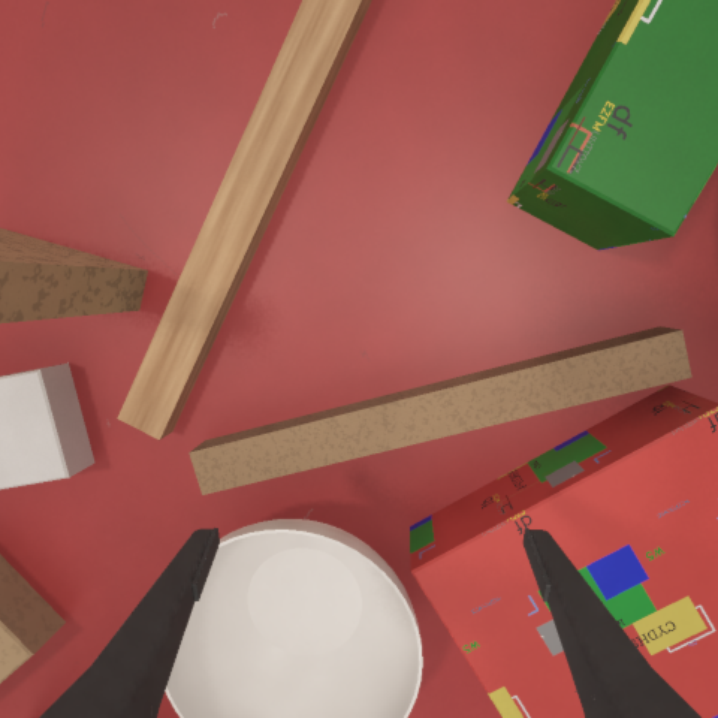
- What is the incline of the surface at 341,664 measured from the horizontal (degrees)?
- 33 degrees
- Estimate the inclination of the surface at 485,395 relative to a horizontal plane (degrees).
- 0 degrees
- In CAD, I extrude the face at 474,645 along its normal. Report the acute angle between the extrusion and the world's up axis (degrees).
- 0 degrees
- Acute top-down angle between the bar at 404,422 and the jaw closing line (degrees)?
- 15 degrees
